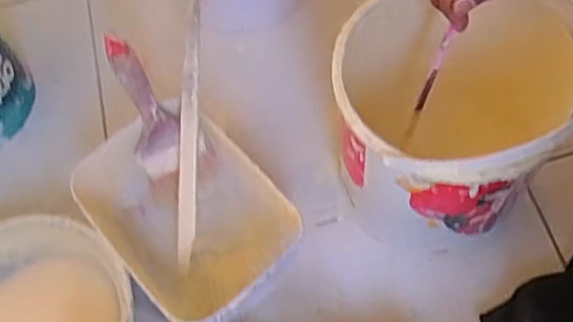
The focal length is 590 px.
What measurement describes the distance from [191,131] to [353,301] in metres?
0.217

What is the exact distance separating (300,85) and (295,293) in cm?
24.4

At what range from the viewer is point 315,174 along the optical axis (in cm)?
61.9

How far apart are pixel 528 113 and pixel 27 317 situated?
531 millimetres

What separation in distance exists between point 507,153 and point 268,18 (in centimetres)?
39.5

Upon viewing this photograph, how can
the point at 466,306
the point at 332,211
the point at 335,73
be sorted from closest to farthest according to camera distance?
1. the point at 335,73
2. the point at 466,306
3. the point at 332,211

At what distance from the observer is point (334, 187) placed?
23.96 inches

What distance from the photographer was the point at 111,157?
1.856 feet

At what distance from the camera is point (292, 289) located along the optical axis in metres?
0.554

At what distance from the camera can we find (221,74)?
66.0 cm

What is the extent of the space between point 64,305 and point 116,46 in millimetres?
246

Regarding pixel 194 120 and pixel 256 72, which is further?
pixel 256 72

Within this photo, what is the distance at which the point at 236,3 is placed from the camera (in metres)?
0.677

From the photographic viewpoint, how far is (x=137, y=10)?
2.491ft

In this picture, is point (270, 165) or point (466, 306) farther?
point (270, 165)

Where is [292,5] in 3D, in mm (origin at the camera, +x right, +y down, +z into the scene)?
(8, -181, 699)

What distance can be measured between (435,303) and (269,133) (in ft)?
0.794

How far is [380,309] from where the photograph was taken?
54.5 cm

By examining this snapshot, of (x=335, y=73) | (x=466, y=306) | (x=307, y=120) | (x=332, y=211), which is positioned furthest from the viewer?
(x=307, y=120)

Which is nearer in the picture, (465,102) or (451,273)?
(451,273)

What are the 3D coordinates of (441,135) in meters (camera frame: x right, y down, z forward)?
(0.162, -0.027, 0.622)

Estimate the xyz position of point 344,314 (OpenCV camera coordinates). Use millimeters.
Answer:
(54, 141, 544)

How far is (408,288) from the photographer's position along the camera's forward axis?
1.806 ft
